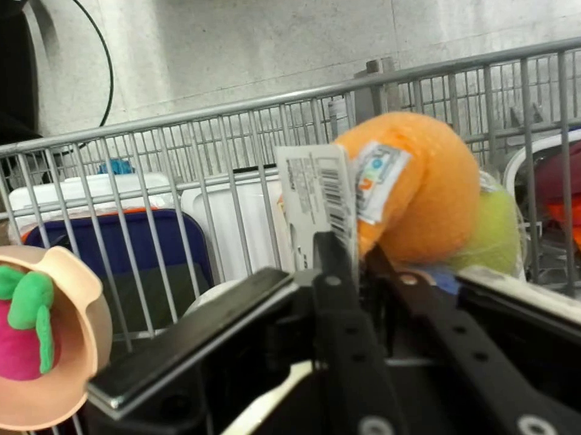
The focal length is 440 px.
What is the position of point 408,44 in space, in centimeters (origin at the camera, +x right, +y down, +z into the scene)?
(23.7, -35.1, 91.0)

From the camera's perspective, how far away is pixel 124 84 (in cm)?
98.8

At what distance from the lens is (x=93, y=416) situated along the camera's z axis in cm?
7.9

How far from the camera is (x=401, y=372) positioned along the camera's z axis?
0.312 feet

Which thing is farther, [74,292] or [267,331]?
[74,292]

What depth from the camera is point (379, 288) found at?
0.454 feet

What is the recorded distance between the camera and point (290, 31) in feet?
3.046

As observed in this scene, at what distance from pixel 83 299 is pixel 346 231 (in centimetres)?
18.1

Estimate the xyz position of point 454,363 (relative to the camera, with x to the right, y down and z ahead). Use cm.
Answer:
(3.3, 3.0, 9.2)

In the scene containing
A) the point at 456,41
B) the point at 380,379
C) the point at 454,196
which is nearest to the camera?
the point at 380,379

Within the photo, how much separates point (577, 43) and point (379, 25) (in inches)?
28.13

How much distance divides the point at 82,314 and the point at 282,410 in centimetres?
21.0

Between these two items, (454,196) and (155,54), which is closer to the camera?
(454,196)

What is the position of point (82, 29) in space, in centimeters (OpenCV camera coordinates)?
(-46.1, -41.6, 96.4)

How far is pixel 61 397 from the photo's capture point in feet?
0.938

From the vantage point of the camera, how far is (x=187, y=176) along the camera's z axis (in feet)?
3.209

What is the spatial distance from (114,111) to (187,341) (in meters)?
1.017

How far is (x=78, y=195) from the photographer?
729 millimetres

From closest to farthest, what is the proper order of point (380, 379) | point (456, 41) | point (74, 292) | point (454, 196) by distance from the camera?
1. point (380, 379)
2. point (454, 196)
3. point (74, 292)
4. point (456, 41)

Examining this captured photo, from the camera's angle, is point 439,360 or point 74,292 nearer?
point 439,360

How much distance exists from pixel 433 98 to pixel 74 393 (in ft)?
2.457

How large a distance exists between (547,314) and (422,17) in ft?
2.968

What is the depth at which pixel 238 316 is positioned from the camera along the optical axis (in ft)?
0.367
